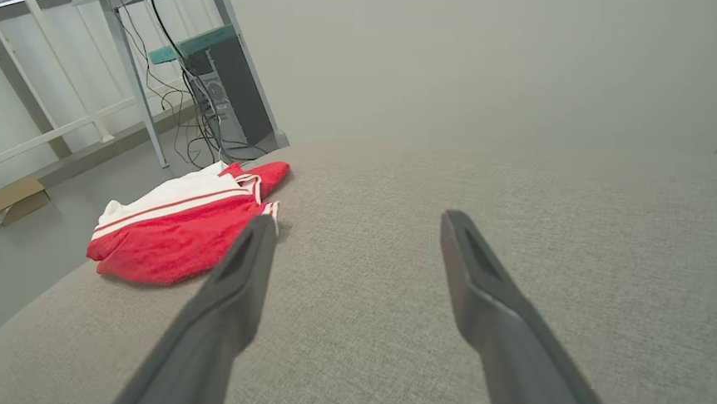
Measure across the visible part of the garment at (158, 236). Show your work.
Actual span: about 16.5 cm
Endpoints: (94, 259), (262, 199)
Apparent span = sqrt((262 - 94)^2 + (259 - 199)^2) = 178 px
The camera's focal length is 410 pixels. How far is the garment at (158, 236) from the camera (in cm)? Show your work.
Distance = focal length * actual span / apparent span = 410 * 16.5 / 178 = 38.0 cm
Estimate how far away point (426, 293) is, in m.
0.25
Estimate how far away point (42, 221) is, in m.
1.57
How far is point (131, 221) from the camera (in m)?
0.38
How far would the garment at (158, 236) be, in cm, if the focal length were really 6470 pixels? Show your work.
Distance = focal length * actual span / apparent span = 6470 * 16.5 / 178 = 599.7 cm
